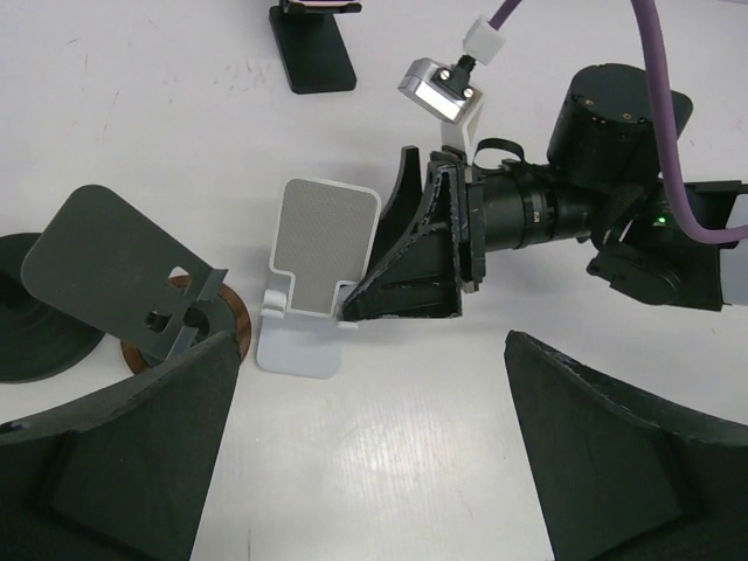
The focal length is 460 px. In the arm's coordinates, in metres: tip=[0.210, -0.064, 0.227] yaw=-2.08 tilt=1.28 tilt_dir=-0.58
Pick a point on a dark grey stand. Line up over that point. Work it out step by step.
Dark grey stand: pixel (117, 275)
Where the gripper would land: (309, 417)
Error right in the image ≈ -0.120 m
Error up in the image ≈ 0.060 m
Image right, in the arm's axes = (cos(yaw), sin(yaw)) = (cos(-2.08), sin(-2.08)) = (-0.487, -0.873)
Image up, in the arm's axes = (-sin(yaw), cos(yaw)) = (0.873, -0.487)
Move = error right × image right + error up × image up = -0.120 × (-0.487, -0.873) + 0.060 × (0.873, -0.487) = (0.111, 0.076) m
New position = tip + move = (0.210, -0.064) + (0.111, 0.076) = (0.321, 0.012) m
Length of the move = √(0.111² + 0.076²) = 0.135 m
Lined up already (within 0.02 m)? 0.135 ≥ 0.02, so no
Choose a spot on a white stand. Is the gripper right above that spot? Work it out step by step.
White stand: pixel (318, 240)
Where the gripper would land: (309, 417)
Error right in the image ≈ -0.009 m
Error up in the image ≈ 0.100 m
Image right, in the arm's axes = (cos(yaw), sin(yaw)) = (cos(-2.08), sin(-2.08)) = (-0.487, -0.873)
Image up, in the arm's axes = (-sin(yaw), cos(yaw)) = (0.873, -0.487)
Move = error right × image right + error up × image up = -0.009 × (-0.487, -0.873) + 0.100 × (0.873, -0.487) = (0.092, -0.041) m
New position = tip + move = (0.210, -0.064) + (0.092, -0.041) = (0.302, -0.105) m
Length of the move = √(0.092² + (-0.041)²) = 0.101 m
Lined up (within 0.02 m)? 0.101 ≥ 0.02, so no
